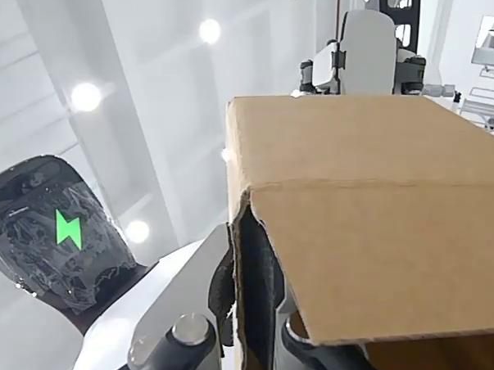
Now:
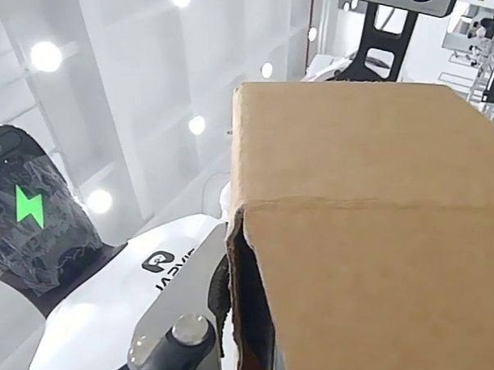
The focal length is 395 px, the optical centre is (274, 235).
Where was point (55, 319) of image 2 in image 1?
[91, 336]
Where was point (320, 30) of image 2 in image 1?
hidden
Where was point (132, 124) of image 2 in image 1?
[167, 156]
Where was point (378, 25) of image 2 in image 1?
moved
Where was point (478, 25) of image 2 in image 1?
out of view
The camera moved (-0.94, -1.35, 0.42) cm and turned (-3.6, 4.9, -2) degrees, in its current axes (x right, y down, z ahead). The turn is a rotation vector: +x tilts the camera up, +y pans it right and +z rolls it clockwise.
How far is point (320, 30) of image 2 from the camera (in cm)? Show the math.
Match in image 1: hidden, so can't triangulate
Estimated depth ≈ 661.0 cm
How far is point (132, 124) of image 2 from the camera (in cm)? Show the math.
Match in image 1: (167, 156)
Lens distortion: small
With the camera's turn undone = (167, 156) rotated by (3.6, -4.9, 2) degrees = (131, 123)
Shift in x = 131 - 132 = -1 px, too small to triangulate
Estimated depth ≈ 413.1 cm
